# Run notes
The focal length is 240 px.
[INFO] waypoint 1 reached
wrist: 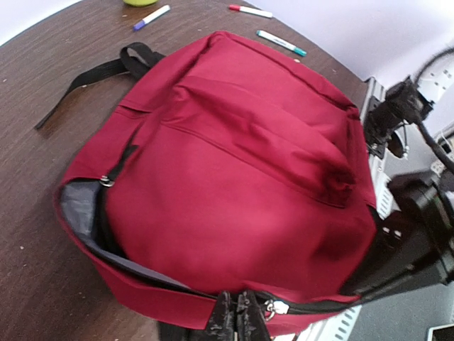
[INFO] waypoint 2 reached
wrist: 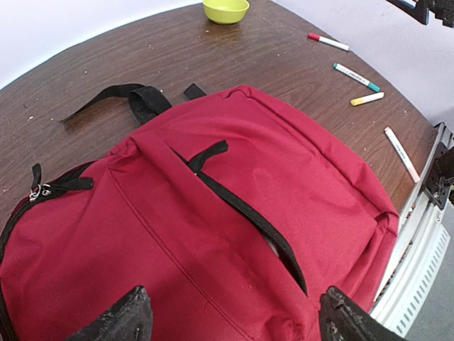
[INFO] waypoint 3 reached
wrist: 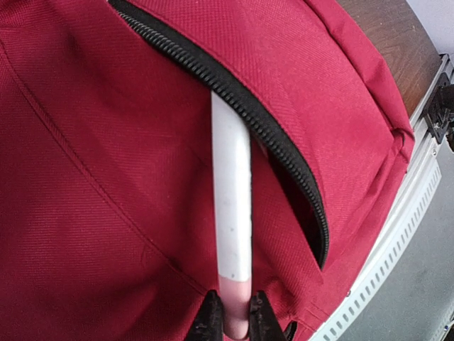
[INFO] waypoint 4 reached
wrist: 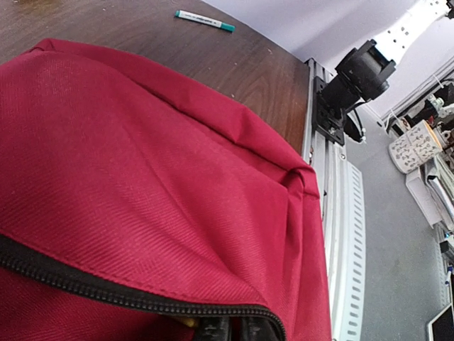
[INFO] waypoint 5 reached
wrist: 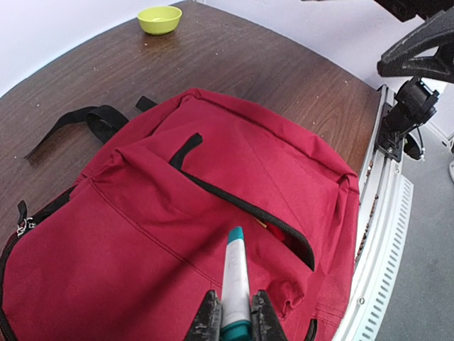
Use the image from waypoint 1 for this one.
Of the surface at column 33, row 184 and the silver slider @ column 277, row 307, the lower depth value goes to the silver slider @ column 277, row 307.
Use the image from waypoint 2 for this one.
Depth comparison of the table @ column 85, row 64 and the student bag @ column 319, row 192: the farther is the table.
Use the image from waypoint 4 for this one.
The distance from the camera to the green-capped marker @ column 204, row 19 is 15.1 inches.
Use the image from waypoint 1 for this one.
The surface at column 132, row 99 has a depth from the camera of 10.8 inches.
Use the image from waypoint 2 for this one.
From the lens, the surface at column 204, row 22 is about 19.7 inches away.
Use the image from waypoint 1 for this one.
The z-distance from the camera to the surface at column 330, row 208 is 9.6 inches.
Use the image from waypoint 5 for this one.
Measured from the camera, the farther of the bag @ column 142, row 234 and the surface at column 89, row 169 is the surface at column 89, row 169.
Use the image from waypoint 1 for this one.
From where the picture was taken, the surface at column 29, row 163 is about 9.4 inches away.
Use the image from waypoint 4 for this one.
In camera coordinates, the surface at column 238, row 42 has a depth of 16.1 inches.
